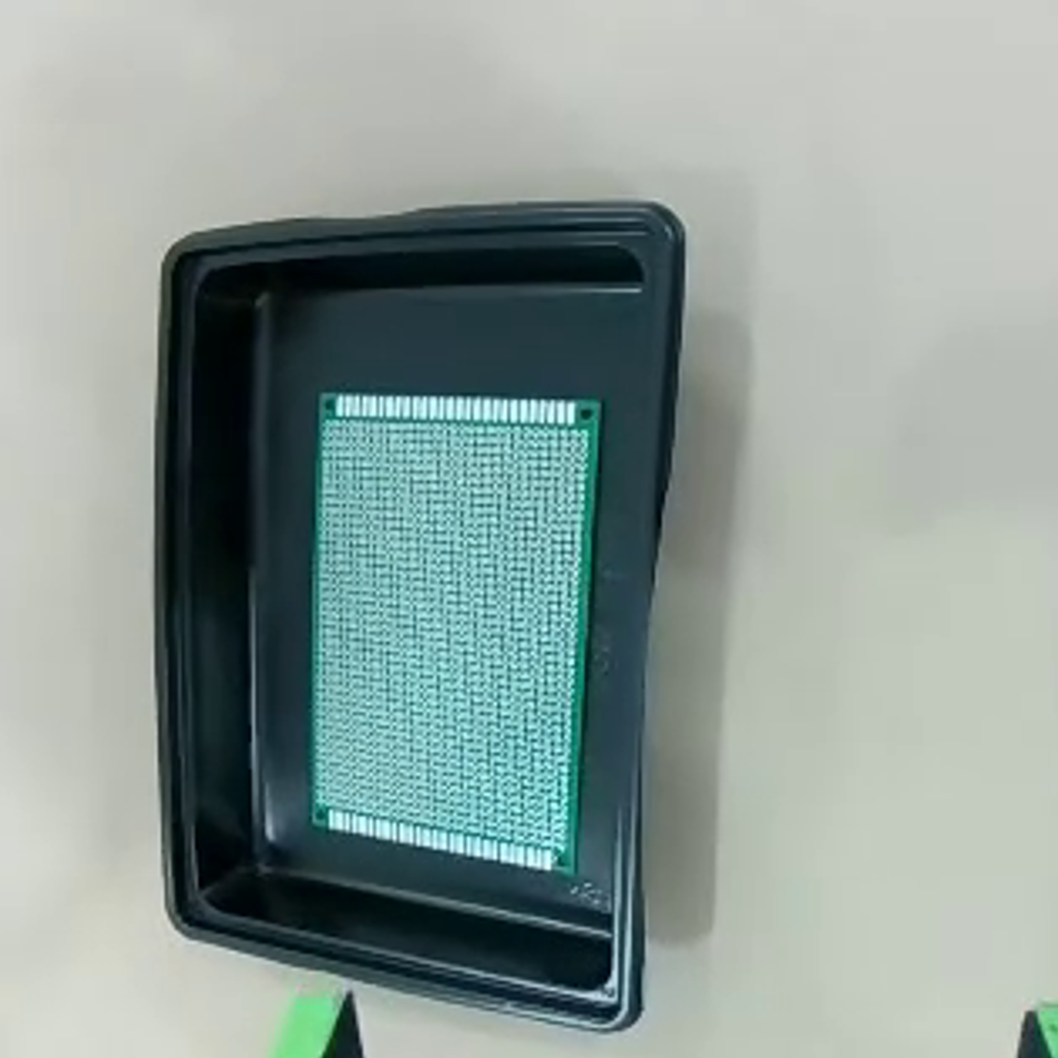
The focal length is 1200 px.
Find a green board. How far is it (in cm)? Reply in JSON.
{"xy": [455, 629], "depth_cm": 30.4}
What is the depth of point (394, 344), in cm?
29.7
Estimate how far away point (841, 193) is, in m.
0.26
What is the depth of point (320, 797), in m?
0.33
